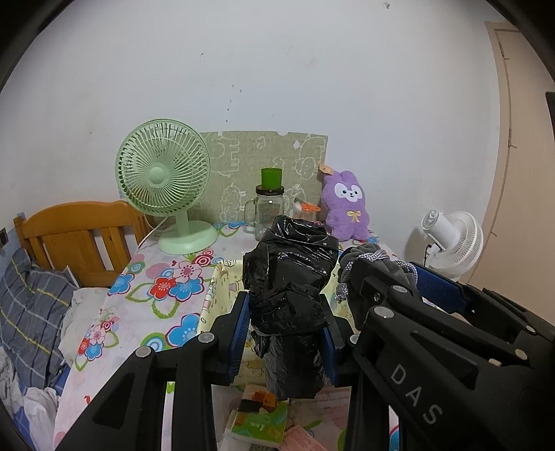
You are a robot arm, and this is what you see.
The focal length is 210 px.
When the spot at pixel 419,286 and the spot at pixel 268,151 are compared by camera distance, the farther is the spot at pixel 268,151.
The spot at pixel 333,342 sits 7.0 cm from the camera.
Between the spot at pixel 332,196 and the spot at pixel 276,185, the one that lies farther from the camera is the spot at pixel 332,196.
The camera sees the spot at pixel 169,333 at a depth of 28.8 cm.
